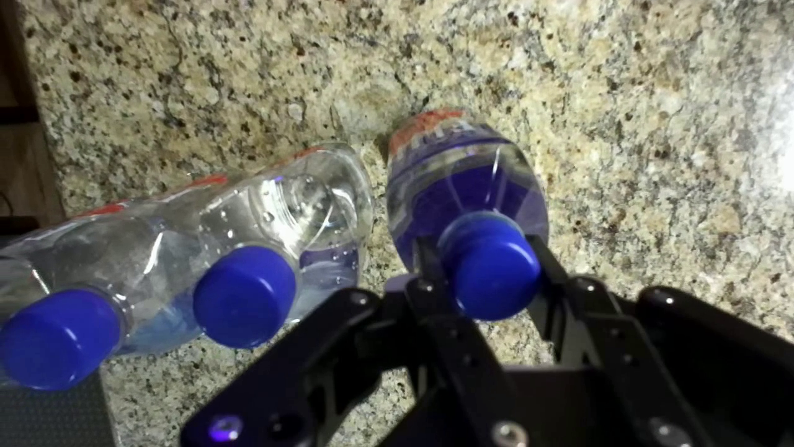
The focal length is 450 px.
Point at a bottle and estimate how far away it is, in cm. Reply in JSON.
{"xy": [464, 194], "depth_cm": 17.8}
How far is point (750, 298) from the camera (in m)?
0.336
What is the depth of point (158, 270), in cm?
18.5
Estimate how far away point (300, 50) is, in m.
0.291
